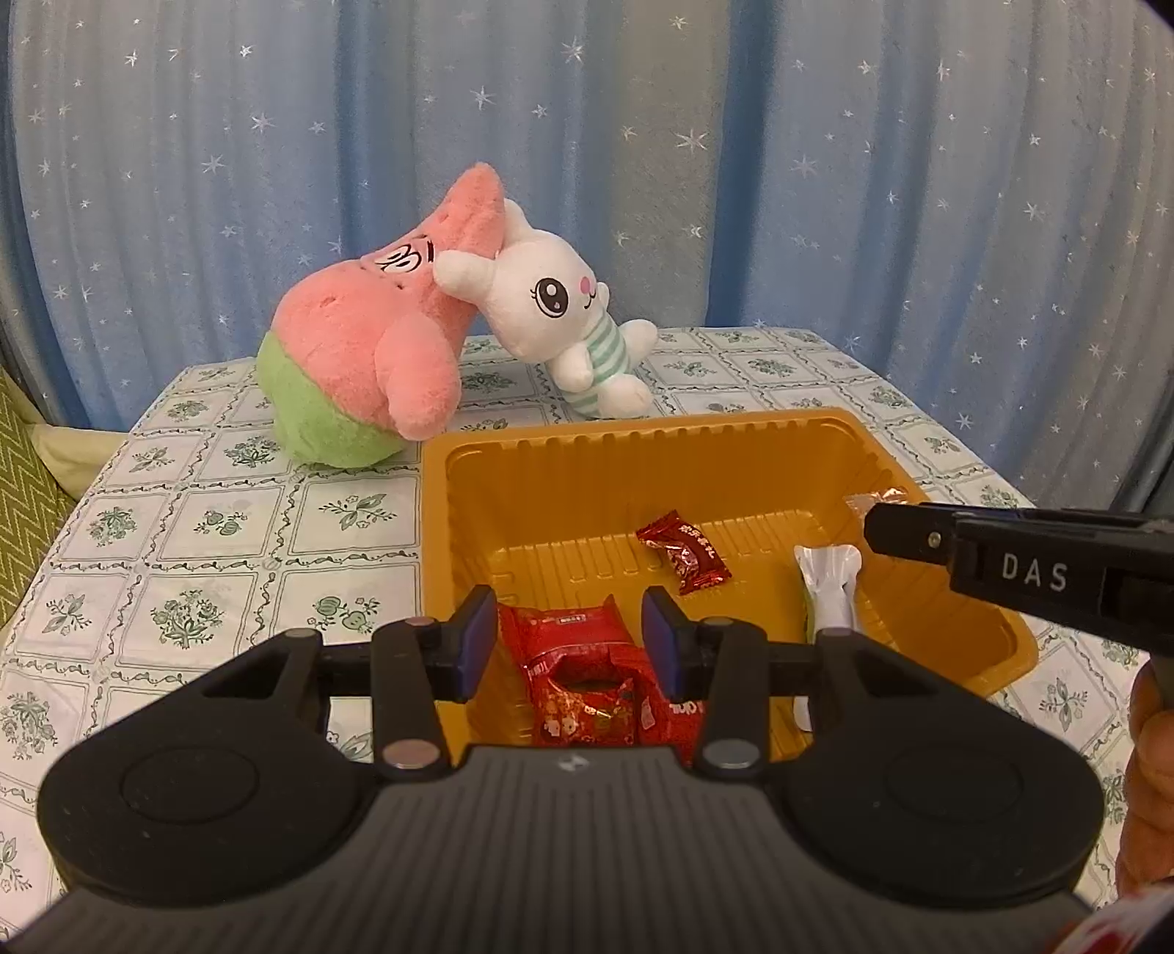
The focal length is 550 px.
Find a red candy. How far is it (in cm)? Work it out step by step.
Location: (695, 558)
Opposite edges: (658, 519), (708, 586)
Size in pixels = √((708 − 658)² + (586 − 519)²) = 84 px
Actual size ≈ 4.9 cm
Distance = focal length × actual size / size in pixels = 550 × 4.9 / 84 = 32.1 cm
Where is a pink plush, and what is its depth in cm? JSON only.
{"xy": [368, 326], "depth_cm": 32.0}
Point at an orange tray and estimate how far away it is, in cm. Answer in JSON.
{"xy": [536, 514], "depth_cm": 30.8}
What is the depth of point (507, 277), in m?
0.361
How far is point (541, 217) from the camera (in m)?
0.647
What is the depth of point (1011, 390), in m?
0.679
